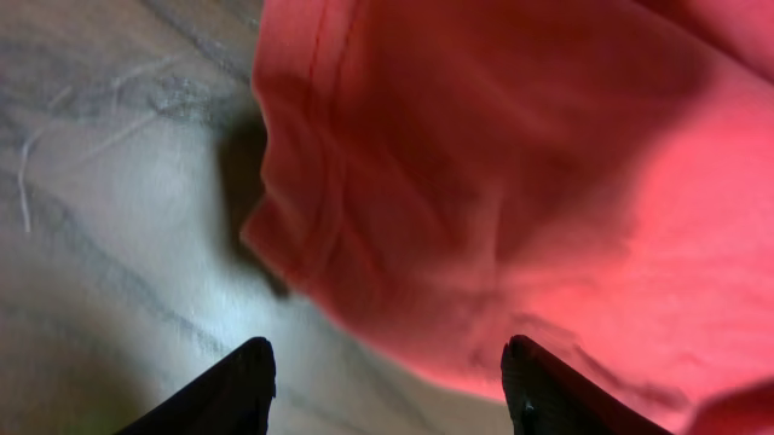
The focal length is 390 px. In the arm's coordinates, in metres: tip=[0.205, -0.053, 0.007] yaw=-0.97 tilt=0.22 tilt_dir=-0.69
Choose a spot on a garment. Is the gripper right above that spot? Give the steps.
Garment: pixel (517, 169)
Going straight down, the gripper lands at: (373, 311)
Offset right in the image ≈ 0.039 m
Offset up in the image ≈ 0.040 m
Image right, in the arm's axes = (cos(yaw), sin(yaw)) = (cos(-0.97), sin(-0.97)) = (0.565, -0.825)
Image up, in the arm's axes = (-sin(yaw), cos(yaw)) = (0.825, 0.565)
Move = offset right × image right + offset up × image up = 0.039 × (0.565, -0.825) + 0.040 × (0.825, 0.565) = (0.055, -0.010) m
New position = tip + move = (0.205, -0.053) + (0.055, -0.010) = (0.260, -0.063) m
Length of the move = √(0.055² + (-0.010)²) = 0.056 m
Lined up (within 0.02 m)? 0.056 ≥ 0.02, so no
